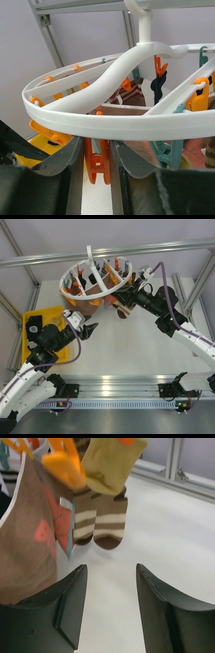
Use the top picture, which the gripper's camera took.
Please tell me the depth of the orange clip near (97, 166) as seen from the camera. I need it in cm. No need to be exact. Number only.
14

